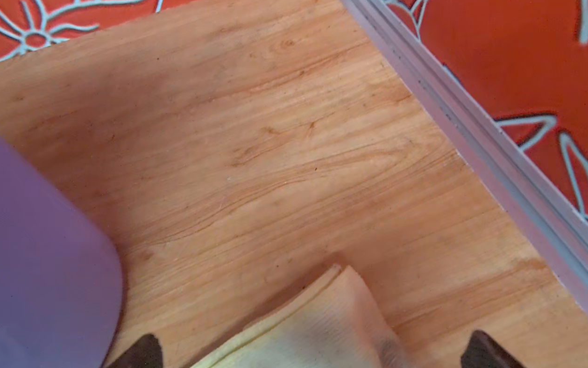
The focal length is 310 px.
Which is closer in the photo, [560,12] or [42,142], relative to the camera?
[560,12]

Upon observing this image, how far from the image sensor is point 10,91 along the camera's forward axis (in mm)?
392

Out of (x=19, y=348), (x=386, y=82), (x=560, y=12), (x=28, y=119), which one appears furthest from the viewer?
(x=28, y=119)

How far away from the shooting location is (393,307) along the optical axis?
20.2 centimetres

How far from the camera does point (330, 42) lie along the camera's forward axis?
1.140 feet

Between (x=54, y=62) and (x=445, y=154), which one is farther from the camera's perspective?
(x=54, y=62)

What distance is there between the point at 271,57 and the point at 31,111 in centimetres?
27.1

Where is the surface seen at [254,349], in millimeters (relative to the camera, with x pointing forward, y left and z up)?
(199, 23, -95)

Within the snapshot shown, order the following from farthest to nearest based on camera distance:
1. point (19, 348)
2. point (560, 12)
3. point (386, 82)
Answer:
1. point (386, 82)
2. point (560, 12)
3. point (19, 348)

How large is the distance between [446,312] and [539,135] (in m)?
0.19

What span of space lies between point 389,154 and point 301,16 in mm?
218

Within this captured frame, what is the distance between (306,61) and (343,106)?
0.253ft

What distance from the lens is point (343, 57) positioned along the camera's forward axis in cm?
33.2

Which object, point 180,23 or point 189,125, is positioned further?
point 180,23

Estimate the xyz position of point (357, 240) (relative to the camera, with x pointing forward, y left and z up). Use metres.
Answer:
(0.228, -0.047, -0.038)

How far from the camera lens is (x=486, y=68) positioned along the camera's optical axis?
0.30m

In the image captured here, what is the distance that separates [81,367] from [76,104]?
26.7 cm

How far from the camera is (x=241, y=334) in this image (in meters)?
0.20

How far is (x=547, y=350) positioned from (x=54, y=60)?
1.835 ft

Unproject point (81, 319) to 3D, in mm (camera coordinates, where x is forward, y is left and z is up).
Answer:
(200, 126, -75)

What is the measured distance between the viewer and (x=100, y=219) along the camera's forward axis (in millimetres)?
277

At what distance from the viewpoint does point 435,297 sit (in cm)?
20.0

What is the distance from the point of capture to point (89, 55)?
15.98 inches
